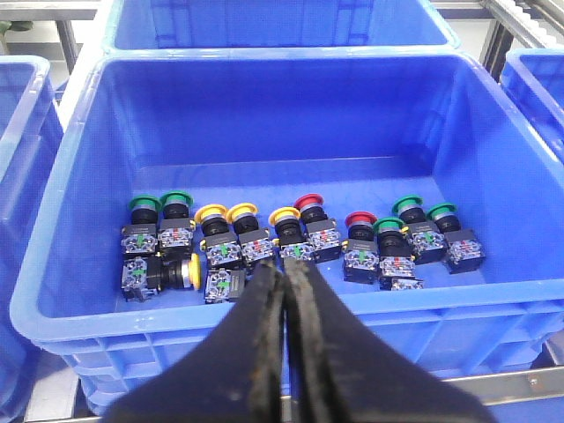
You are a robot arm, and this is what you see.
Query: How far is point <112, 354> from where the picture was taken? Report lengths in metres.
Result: Estimated at 0.288 m.
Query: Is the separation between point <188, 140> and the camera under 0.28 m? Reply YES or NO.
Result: NO
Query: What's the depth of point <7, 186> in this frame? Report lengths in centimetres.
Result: Looks like 34.8 cm.
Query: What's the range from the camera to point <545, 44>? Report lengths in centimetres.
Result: 93.4 cm or so.
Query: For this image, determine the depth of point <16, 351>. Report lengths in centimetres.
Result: Somewhere near 36.3 cm.
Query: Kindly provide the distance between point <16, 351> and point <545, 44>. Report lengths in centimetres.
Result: The distance is about 106.5 cm.
